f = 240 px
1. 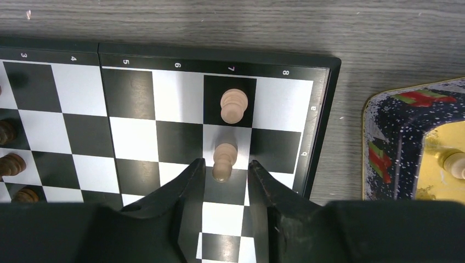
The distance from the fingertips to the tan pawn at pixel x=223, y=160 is 0.006 m.
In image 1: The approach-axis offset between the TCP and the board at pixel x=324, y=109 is 0.021 m.
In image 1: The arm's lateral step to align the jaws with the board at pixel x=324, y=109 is 0.061 m to the right.
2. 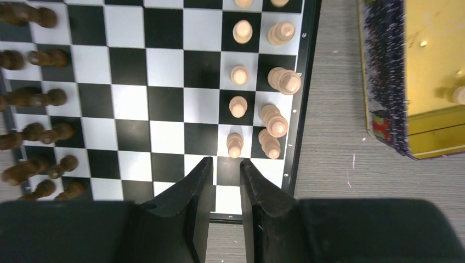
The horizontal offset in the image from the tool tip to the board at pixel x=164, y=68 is 0.052 m to the left.
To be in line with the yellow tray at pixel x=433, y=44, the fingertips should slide 0.179 m to the right.
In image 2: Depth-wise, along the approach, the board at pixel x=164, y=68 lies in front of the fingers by 0.092 m.
